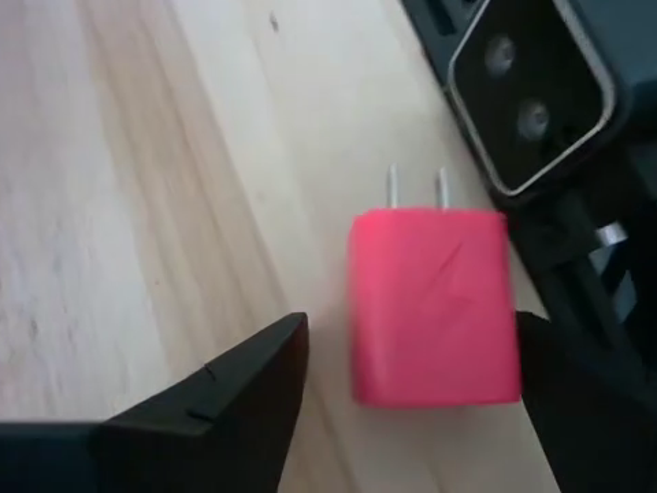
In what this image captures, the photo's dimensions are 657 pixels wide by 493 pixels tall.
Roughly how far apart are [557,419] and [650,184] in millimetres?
50

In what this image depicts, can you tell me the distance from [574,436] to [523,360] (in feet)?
0.068

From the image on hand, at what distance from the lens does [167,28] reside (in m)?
0.134

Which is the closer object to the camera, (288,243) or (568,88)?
(568,88)

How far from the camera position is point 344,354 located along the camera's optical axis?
4.20 inches

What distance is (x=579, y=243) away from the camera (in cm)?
10.2

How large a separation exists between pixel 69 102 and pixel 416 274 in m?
0.105

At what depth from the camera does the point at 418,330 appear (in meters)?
0.083

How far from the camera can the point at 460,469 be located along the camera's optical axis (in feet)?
0.327

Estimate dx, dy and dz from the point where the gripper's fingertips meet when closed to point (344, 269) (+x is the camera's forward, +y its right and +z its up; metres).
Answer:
(0.006, -0.017, 0.014)

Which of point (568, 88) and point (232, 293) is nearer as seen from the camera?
point (568, 88)

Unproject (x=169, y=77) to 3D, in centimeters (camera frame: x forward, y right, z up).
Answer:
(12.9, -4.4, 4.7)

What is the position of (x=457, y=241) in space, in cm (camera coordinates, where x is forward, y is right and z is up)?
(8.8, 2.6, 0.1)

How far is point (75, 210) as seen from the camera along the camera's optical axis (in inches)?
4.58

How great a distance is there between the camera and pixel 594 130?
0.079 m

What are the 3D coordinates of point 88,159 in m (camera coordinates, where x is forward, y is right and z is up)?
(0.121, -0.062, 0.022)

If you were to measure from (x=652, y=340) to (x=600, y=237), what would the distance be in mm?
35

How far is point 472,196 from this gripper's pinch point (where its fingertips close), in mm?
41

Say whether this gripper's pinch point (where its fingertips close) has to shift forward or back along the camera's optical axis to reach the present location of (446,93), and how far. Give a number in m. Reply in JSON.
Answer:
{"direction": "forward", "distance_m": 0.022}

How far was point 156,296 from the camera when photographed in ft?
0.362

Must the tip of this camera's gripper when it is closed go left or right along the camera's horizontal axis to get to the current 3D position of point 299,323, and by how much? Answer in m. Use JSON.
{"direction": "left", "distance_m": 0.027}

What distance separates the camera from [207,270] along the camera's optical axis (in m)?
0.113

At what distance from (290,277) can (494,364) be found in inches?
2.10

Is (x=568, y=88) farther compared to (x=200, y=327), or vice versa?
(x=200, y=327)
